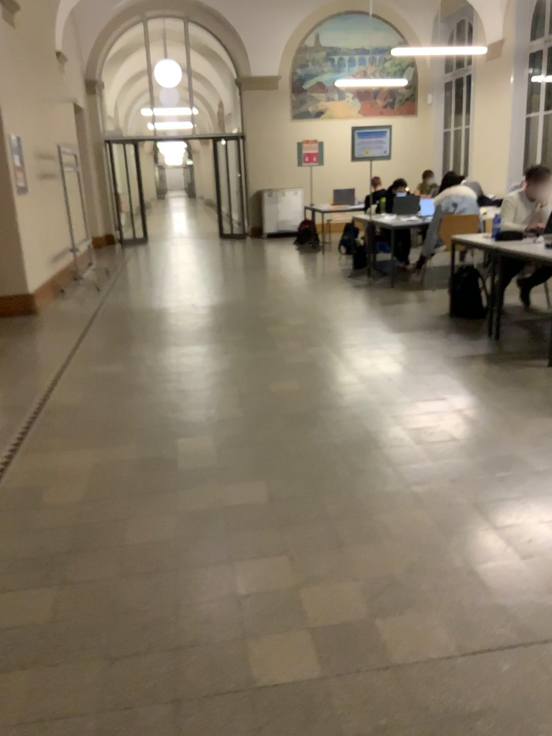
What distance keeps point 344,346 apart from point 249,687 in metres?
3.40

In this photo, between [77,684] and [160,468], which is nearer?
[77,684]

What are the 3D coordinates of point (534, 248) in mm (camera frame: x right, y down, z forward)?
(1952, -900, 4787)

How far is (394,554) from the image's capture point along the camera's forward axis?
91.2 inches

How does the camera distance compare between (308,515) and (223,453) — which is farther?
(223,453)

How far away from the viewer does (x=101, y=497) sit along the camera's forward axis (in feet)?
9.06

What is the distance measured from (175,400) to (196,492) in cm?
120

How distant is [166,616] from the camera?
6.59 ft

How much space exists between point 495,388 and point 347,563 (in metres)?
2.14

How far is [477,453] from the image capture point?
3.11m

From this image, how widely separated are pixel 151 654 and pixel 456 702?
0.85 metres

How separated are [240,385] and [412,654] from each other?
2512 millimetres

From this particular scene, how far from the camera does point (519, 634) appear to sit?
74.8 inches

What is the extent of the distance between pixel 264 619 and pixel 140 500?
3.12 feet

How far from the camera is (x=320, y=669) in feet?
5.85

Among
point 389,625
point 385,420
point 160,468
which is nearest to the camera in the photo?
point 389,625

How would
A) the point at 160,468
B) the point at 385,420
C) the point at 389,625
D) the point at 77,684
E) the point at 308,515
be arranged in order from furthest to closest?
1. the point at 385,420
2. the point at 160,468
3. the point at 308,515
4. the point at 389,625
5. the point at 77,684

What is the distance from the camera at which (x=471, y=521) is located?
2509 mm

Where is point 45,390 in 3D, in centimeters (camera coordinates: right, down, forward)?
(-150, 15, 412)

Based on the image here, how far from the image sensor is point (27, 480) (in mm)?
2944

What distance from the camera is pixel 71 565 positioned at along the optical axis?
229cm

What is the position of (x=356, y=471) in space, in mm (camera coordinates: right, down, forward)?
(374, 481, 2960)
